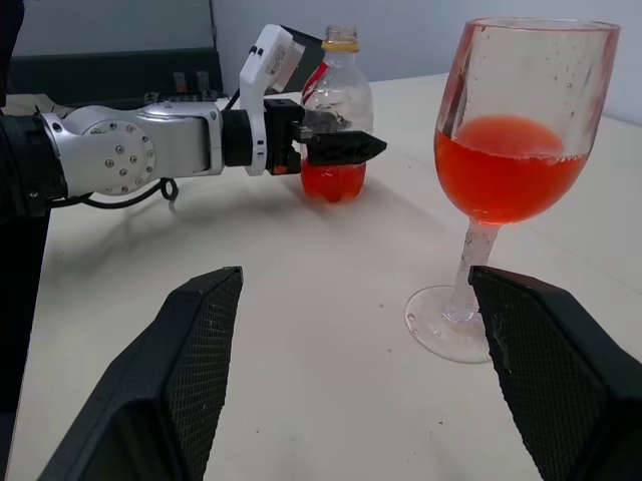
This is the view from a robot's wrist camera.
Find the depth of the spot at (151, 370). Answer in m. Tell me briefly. I'd estimate 0.060 m.
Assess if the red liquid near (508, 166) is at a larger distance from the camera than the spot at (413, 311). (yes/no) No
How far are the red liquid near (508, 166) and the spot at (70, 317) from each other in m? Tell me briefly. It comes to 0.291 m.
